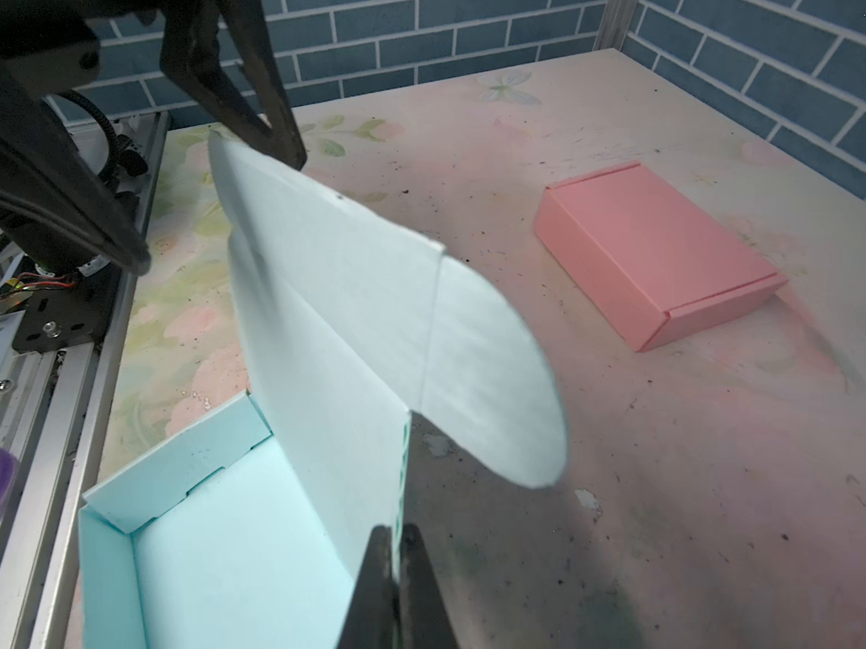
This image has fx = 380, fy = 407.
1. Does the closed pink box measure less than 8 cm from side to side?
No.
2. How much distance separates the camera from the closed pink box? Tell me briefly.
Around 28.8 cm.
